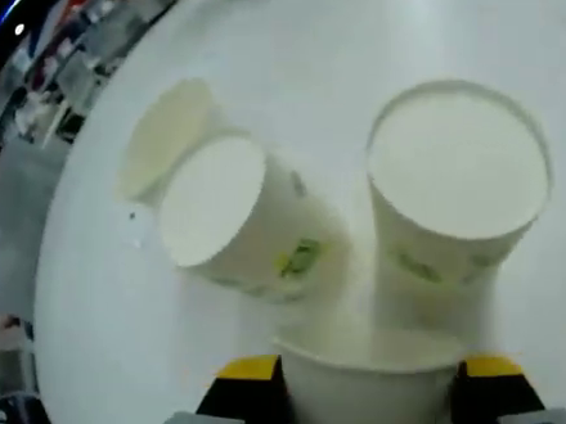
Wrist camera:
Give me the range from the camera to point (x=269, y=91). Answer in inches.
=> approximately 9 inches
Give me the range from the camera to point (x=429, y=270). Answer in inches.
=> approximately 3 inches
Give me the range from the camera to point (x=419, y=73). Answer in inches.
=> approximately 7 inches
